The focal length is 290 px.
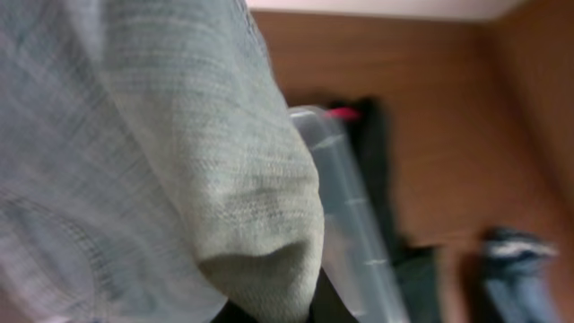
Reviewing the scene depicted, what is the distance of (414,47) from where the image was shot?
54.0cm

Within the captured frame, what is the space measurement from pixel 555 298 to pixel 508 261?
158 mm

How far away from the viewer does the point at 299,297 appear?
0.066 metres

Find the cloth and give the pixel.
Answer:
(134, 152)

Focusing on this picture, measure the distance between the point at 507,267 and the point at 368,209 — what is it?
28.3cm

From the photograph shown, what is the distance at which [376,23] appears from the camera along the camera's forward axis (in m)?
0.518

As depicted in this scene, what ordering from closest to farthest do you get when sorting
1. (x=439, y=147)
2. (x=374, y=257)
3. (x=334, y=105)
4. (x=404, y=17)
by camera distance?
(x=374, y=257) → (x=334, y=105) → (x=439, y=147) → (x=404, y=17)

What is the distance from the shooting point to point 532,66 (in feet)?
2.064

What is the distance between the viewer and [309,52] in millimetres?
442

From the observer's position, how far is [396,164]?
443mm

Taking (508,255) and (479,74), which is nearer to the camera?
(508,255)

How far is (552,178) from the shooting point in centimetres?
58.8

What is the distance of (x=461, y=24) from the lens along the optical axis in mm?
622

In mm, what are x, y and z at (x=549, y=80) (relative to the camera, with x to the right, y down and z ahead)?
(549, -173, 607)

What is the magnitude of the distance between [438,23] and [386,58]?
0.194 m

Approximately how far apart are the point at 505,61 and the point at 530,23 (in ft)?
0.280

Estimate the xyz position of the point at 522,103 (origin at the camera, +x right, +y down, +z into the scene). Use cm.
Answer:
(50.6, -12.7, 62.4)
